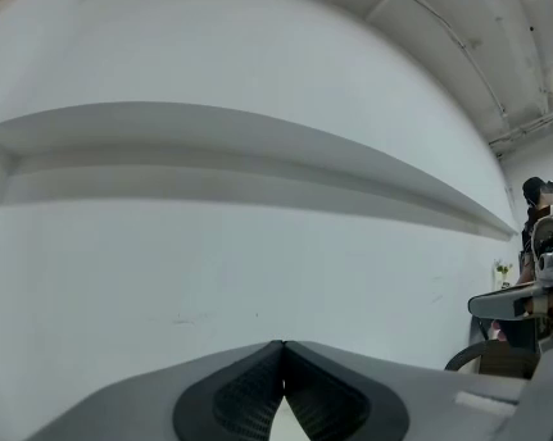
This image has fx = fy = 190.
Q1. Please tell me the depth of the surface at (x=285, y=182) as seen from the camera. [cm]
A1. 59.3 centimeters

Q2. Where in the image can you see a white wall?
A2. (x=195, y=271)

